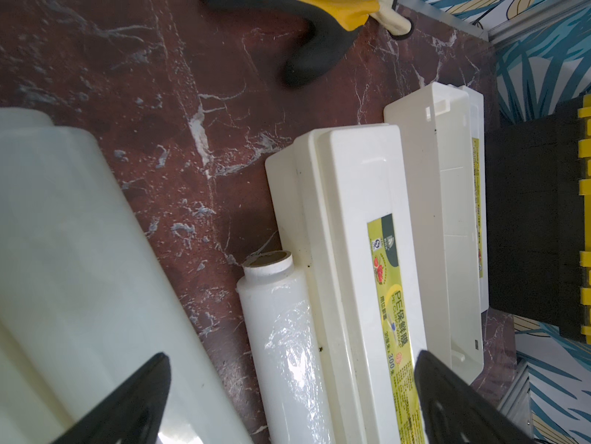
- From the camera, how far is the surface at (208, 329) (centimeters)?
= 20.1
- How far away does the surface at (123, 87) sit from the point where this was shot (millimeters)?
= 168
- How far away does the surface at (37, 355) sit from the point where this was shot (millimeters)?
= 107
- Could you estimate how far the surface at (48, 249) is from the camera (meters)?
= 0.104
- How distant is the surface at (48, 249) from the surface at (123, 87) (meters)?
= 0.117
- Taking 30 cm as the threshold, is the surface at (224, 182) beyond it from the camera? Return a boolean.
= False
